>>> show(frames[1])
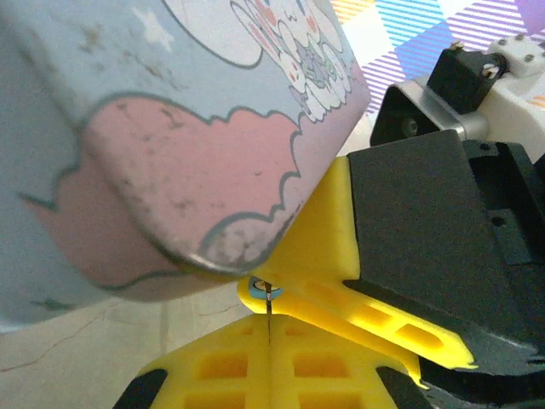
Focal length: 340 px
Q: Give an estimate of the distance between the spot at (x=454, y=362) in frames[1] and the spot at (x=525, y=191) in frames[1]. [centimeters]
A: 4.9
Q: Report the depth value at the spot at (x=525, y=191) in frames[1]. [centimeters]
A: 8.9
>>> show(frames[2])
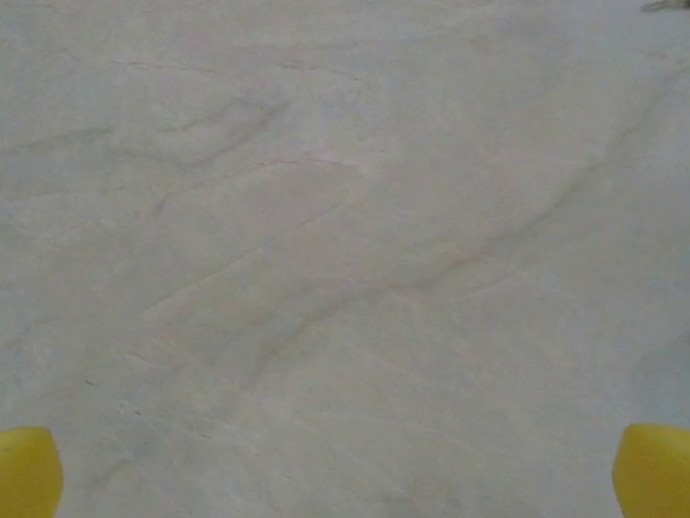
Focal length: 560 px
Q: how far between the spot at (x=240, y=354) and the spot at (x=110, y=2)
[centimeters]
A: 25.0
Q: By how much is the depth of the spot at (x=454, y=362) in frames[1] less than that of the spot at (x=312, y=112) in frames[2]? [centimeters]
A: 21.0
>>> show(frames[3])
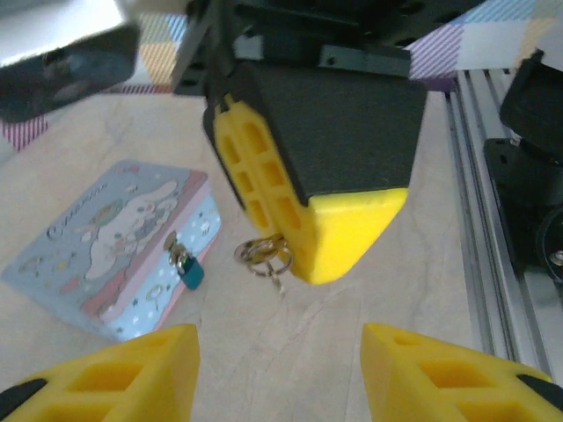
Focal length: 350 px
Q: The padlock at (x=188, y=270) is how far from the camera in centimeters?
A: 33.7
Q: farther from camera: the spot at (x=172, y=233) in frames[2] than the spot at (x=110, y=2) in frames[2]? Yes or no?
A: No
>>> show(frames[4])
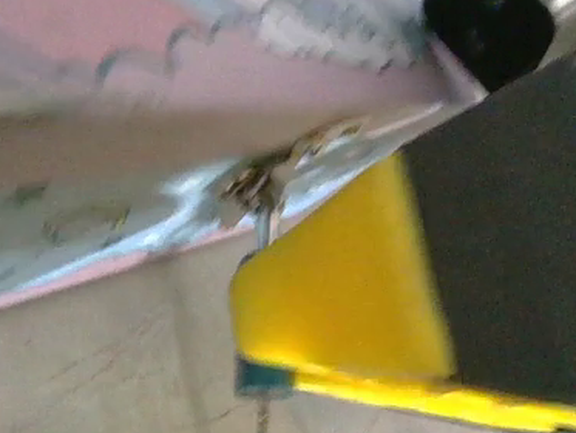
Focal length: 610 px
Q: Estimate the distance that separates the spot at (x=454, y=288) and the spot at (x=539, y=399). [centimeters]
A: 2.0
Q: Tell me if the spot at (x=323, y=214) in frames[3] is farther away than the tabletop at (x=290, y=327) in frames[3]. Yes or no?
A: No
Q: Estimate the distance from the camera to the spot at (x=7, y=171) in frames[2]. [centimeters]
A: 29.6
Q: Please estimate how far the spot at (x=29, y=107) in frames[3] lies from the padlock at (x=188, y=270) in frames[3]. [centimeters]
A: 25.7
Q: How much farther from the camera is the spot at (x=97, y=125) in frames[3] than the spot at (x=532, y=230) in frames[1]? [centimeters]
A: 55.6
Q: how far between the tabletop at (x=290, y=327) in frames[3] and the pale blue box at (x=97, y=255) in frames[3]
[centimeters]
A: 18.3
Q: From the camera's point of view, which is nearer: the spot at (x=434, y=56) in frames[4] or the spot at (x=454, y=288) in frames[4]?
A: spot at (x=454, y=288) in frames[4]
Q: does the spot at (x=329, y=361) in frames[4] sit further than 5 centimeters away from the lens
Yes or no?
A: Yes
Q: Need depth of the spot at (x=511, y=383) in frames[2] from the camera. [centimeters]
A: 22.1
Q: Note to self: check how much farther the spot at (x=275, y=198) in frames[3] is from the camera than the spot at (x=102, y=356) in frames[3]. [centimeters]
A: 3.0
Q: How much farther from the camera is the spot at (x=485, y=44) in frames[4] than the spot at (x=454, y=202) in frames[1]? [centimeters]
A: 7.5
